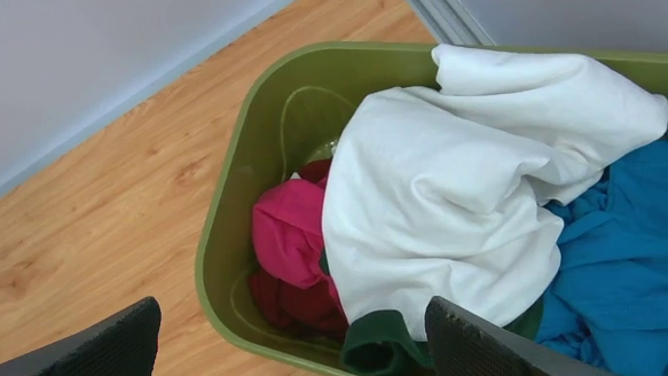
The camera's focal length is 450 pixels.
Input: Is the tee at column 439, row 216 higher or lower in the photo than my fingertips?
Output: In the photo, the tee at column 439, row 216 appears higher than the fingertips.
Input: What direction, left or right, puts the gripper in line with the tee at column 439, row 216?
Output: It's right for the tee at column 439, row 216.
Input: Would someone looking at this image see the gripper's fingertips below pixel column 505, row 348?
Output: No.
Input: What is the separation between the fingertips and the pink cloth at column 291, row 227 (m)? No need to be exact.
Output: 0.28 meters, roughly.
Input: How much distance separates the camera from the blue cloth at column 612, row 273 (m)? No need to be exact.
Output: Roughly 0.31 meters.
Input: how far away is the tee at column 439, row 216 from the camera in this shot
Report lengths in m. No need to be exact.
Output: Somewhere near 0.31 meters.
